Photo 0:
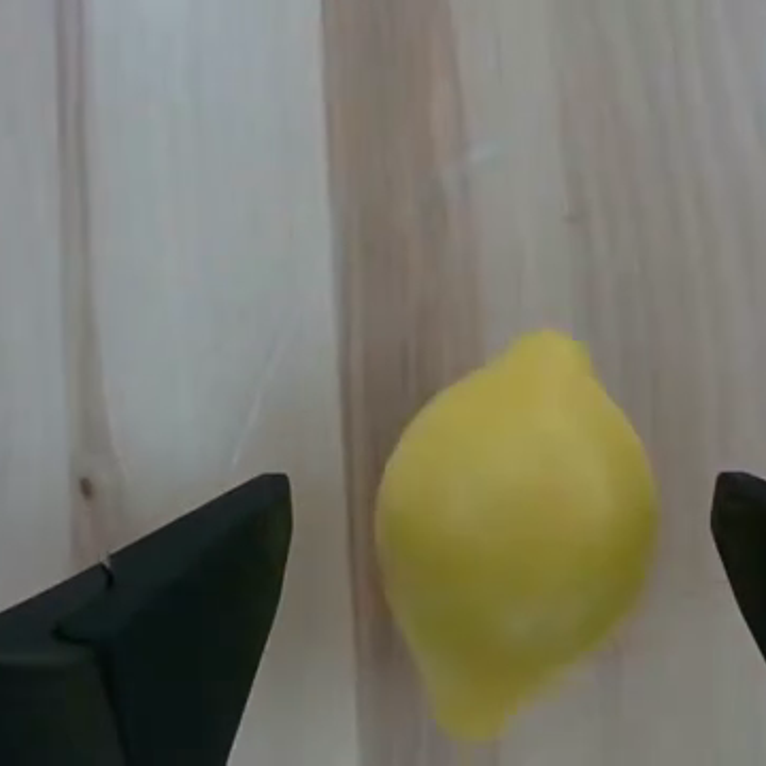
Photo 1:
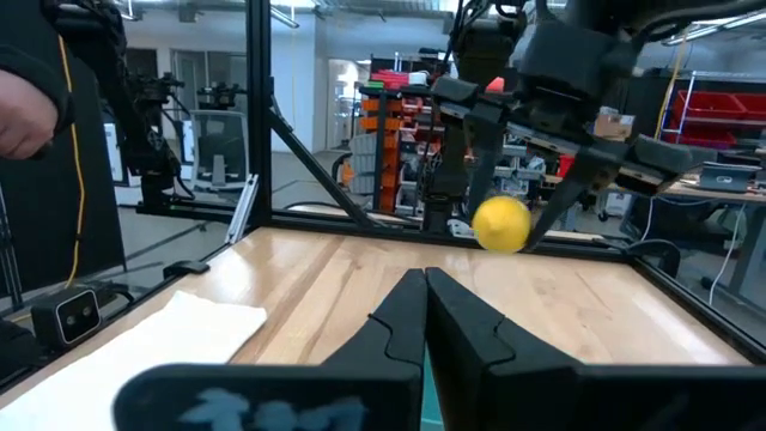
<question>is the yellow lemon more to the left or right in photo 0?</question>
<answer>Right</answer>
